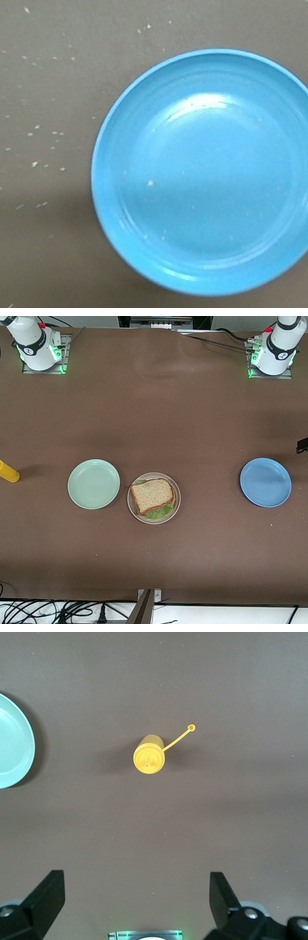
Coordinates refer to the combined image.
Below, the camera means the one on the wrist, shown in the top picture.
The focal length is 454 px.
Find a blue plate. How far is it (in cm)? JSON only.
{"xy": [214, 169], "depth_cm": 37.8}
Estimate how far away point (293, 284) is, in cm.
41.7
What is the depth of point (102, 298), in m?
0.403
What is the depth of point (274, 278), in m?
0.414
